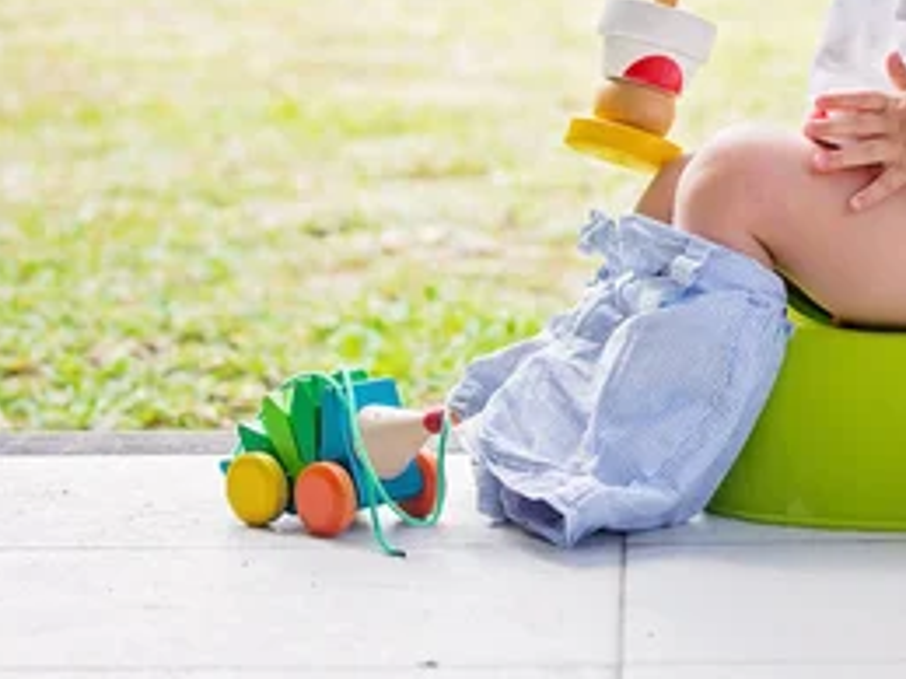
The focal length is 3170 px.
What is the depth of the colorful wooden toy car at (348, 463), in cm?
284.8
